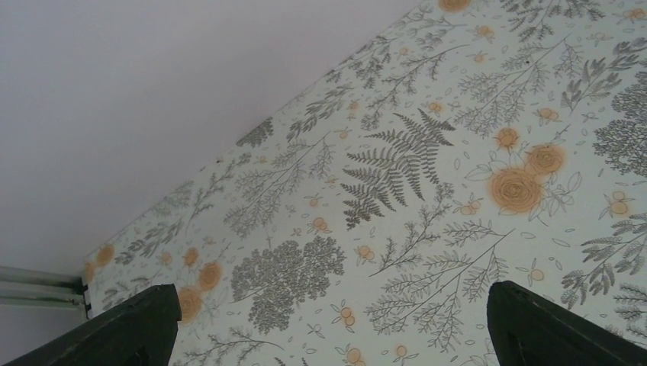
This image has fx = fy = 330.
Which one is closer up, the spot at pixel 237,338 or the spot at pixel 582,295?
=> spot at pixel 582,295
What's the distance to the spot at pixel 268,285 from the camera position? Use m. Just the number.
=> 0.347
Estimate the camera's range to the spot at pixel 405,185. Use m. Just the number.
=> 0.342
How far is the spot at pixel 519,171 from where the picture was taken? Use m. Just the number.
=> 0.311
What's the spatial distance between the spot at pixel 405,185 and the spot at pixel 237,338? Use m. Just the number.
=> 0.232
